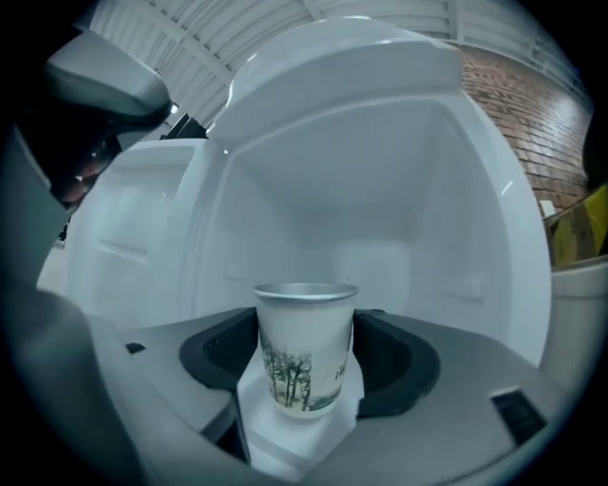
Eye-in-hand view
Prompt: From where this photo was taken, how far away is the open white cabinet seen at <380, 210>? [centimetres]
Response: 22.2 centimeters

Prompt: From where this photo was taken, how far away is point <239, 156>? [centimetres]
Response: 15.5 centimeters

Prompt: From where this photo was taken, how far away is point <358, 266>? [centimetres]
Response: 22.3 centimeters

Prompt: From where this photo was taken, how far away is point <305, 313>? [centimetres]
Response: 6.4 centimeters

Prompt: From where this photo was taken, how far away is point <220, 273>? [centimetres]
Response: 14.8 centimeters

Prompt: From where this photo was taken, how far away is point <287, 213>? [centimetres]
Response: 25.4 centimeters

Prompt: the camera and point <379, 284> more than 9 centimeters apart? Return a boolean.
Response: True

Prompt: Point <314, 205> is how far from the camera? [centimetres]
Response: 25.3 centimeters

